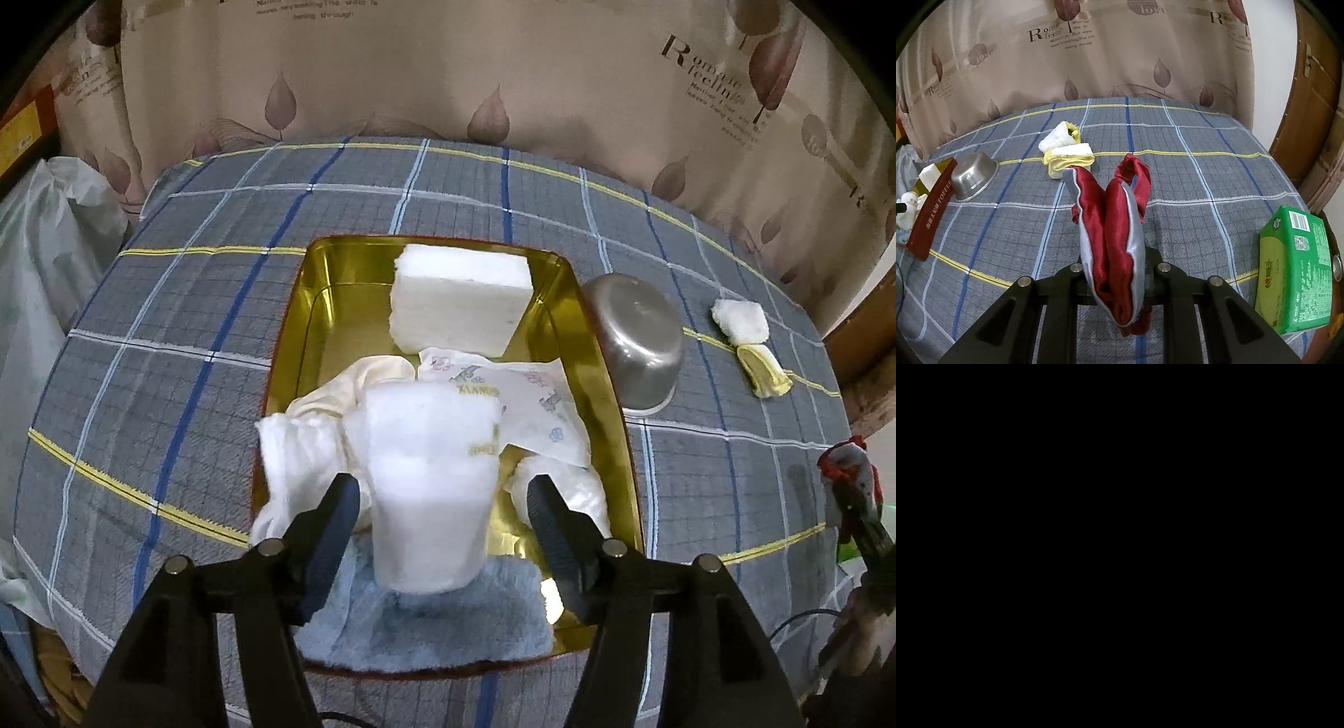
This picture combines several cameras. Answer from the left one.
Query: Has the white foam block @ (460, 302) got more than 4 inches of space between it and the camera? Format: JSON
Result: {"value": true}
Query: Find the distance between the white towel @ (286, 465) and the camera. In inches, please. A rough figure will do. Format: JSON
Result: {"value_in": 4}
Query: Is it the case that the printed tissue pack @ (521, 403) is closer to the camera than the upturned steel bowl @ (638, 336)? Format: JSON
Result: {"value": true}
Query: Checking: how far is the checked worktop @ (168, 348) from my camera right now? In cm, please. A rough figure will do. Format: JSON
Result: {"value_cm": 20}
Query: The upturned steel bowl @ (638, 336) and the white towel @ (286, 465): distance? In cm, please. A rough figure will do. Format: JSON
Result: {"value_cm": 22}
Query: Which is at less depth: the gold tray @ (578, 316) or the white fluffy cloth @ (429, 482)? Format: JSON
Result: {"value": "white fluffy cloth"}
